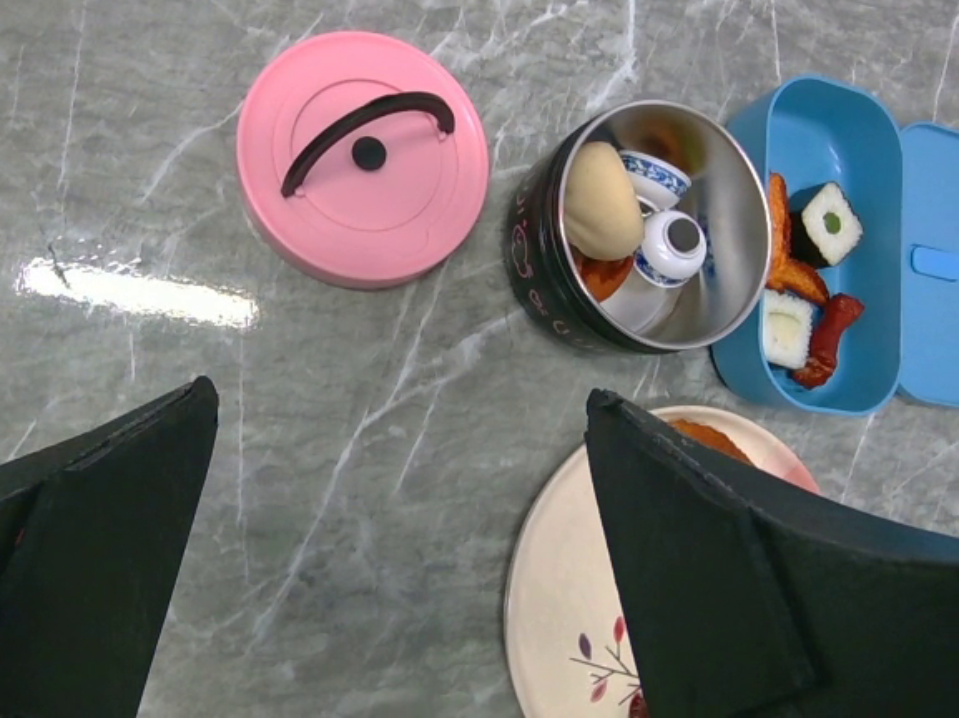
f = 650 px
Would the steel round container located at (723, 198) remain out ahead of the end effector after it moves 20 inches forward? (Y/N) N
Work out how far the gripper fingertips are from the pink round lid located at (363, 153). ~7.3 inches
Sideways distance, fingertips to the steel round container located at (723, 198)? 6.2 inches to the right
whats the distance gripper tips -> the plate located at (572, 668) ~9.7 inches
